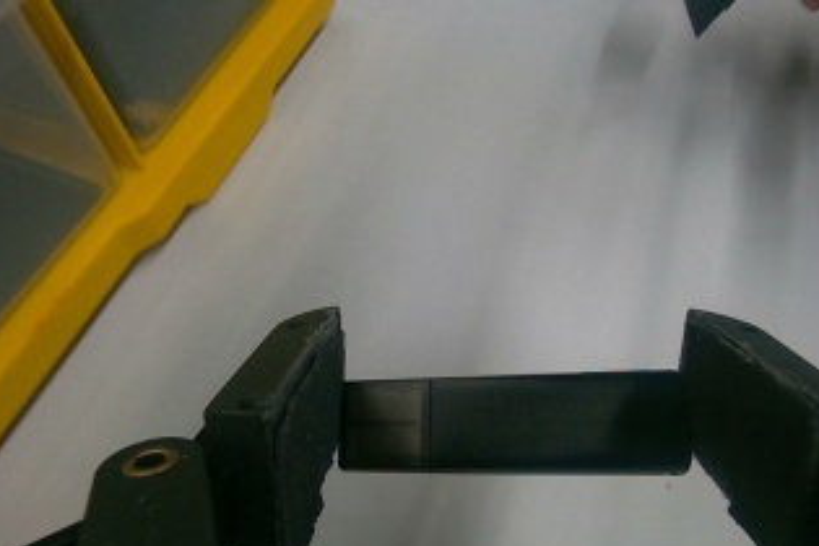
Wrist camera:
The longest side of the dark bar at x=599, y=422 is approximately 5 cm.
The z-distance from the camera to the dark bar at x=599, y=422 is 8 cm.
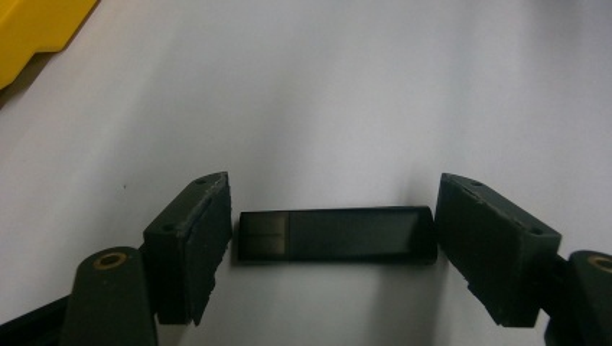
The longest side of the black rectangular bar at x=378, y=234 is approximately 6 cm.
The z-distance from the camera to the black rectangular bar at x=378, y=234 is 10 cm.
